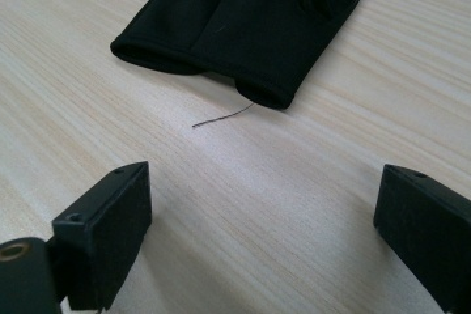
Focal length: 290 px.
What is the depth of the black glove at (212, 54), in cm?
14.2
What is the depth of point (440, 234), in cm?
6.3
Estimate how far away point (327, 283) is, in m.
0.09
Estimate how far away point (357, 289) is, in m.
0.09
